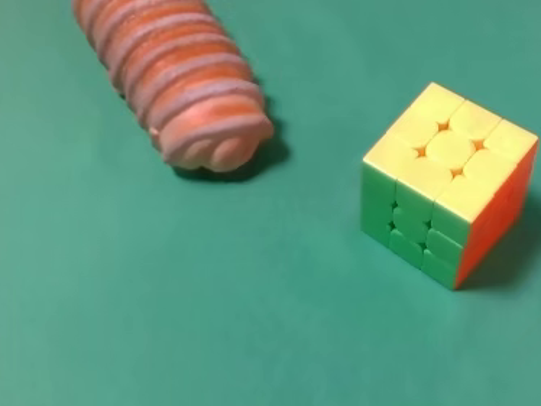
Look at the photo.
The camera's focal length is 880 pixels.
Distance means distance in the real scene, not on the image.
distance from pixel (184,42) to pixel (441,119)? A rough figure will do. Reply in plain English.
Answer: My estimate is 0.12m.
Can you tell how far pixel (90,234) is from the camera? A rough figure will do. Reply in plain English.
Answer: About 0.39m.
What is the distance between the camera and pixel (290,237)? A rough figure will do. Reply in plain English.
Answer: 0.38m.
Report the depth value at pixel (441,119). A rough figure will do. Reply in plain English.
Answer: Maybe 0.34m.
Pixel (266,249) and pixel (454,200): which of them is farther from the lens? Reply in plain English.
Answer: Pixel (266,249) lies farther out.
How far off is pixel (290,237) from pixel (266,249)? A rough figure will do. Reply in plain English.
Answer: Close to 0.01m.
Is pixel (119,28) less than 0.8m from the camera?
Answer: Yes.
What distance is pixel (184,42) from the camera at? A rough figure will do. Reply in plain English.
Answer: Close to 0.39m.
